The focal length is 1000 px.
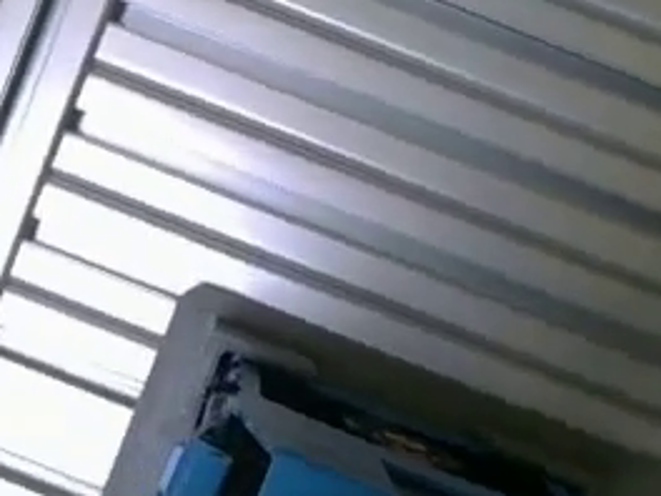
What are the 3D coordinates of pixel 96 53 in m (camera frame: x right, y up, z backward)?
(-0.079, 0.066, -0.332)

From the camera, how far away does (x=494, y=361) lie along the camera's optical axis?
1.119ft

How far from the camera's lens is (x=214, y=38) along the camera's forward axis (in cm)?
33.7

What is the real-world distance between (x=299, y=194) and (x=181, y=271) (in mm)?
48

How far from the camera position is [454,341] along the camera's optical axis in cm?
34.0

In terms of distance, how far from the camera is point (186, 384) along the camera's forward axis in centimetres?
32.3

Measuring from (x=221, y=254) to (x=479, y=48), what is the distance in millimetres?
111

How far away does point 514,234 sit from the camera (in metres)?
0.343

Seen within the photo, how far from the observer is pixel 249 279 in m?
0.334

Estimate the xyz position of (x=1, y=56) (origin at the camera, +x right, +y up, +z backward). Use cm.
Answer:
(-11.1, 6.5, -32.7)

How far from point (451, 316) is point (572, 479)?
68 millimetres

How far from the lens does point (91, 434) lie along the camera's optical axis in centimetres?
32.9

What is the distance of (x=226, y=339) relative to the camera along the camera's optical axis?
12.72 inches

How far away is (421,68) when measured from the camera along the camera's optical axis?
34.2 centimetres

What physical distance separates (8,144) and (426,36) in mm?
146

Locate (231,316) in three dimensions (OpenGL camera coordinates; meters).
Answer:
(-0.033, -0.023, -0.330)

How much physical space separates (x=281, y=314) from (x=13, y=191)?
0.099 meters

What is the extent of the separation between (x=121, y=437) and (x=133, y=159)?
94 mm
